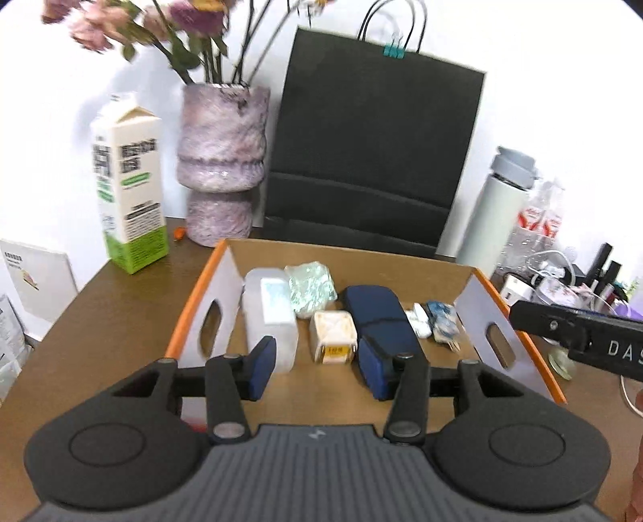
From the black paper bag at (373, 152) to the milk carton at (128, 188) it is 302 mm.
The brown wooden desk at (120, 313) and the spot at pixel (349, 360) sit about 258 mm from each other.
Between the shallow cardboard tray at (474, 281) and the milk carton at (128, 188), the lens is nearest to the milk carton.
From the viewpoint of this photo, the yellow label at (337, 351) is 274 mm away.
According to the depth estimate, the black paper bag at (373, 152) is 354 mm from the camera.
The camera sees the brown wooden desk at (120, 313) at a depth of 285 mm.
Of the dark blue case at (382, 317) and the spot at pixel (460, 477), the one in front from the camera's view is the spot at pixel (460, 477).
